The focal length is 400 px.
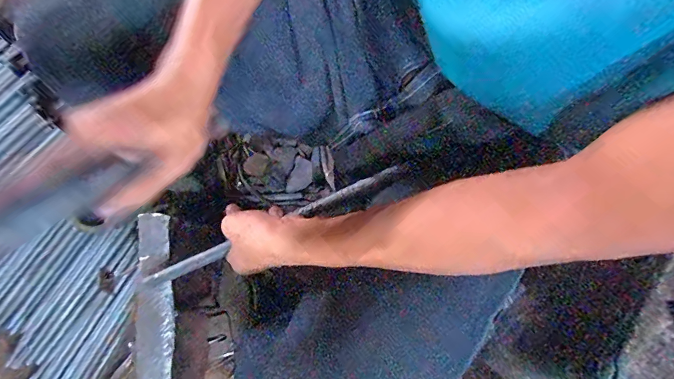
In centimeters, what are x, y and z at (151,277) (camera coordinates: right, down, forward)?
(-21.6, 10.3, 45.5)

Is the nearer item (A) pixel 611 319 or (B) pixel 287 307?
(A) pixel 611 319

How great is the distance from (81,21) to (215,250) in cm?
68.6

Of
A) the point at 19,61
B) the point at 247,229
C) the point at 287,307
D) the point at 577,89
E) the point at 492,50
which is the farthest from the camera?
the point at 19,61

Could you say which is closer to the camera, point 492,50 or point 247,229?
point 492,50

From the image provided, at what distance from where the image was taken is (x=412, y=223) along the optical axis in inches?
12.31

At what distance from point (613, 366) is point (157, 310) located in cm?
52.7

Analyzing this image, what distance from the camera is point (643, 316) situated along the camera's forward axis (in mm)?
475

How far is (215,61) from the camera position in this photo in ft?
0.99

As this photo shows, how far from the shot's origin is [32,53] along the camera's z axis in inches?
31.99

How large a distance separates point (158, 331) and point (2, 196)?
0.54 m

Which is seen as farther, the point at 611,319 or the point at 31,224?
the point at 31,224

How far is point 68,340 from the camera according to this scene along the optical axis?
755mm

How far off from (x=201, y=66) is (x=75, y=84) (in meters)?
0.71

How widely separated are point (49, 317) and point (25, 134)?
0.36 meters

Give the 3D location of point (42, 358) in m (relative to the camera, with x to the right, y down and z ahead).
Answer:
(-0.574, 0.330, 0.748)

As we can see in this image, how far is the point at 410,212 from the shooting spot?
0.32 meters

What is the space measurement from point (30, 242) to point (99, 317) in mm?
203

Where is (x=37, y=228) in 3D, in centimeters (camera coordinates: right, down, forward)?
(-60.0, 7.8, 77.4)

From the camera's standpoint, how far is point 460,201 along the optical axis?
11.83 inches

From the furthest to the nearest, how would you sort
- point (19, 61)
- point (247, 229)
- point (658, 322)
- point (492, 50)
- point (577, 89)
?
point (19, 61) → point (658, 322) → point (247, 229) → point (492, 50) → point (577, 89)

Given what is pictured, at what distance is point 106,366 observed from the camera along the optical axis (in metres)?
0.75

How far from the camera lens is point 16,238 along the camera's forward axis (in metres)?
0.75
